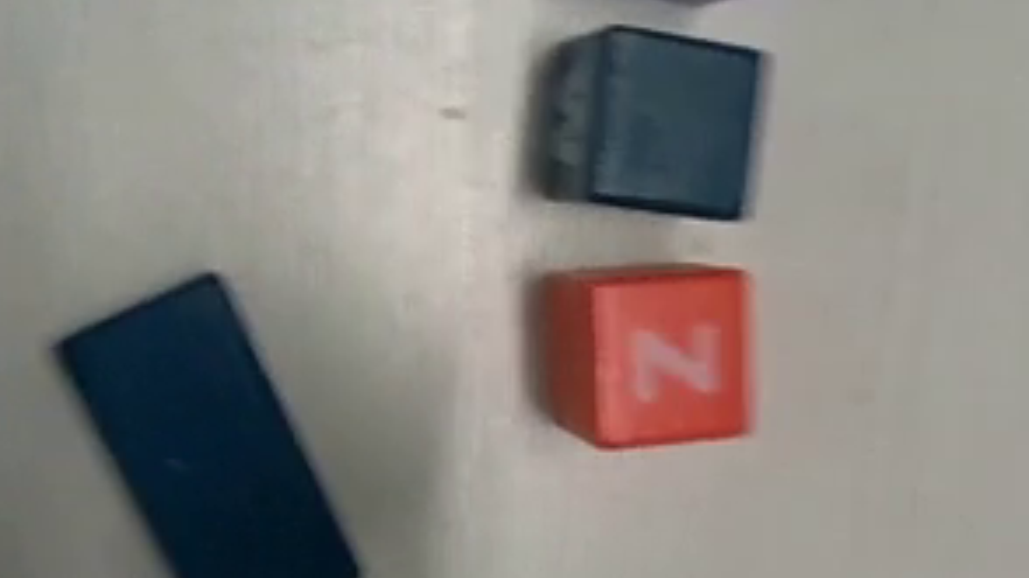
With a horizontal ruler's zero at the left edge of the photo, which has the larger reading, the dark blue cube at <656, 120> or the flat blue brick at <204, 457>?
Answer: the dark blue cube
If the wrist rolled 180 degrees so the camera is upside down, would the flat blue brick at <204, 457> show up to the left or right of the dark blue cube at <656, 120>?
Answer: right
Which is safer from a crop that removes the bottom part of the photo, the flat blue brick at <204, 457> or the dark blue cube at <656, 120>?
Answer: the dark blue cube
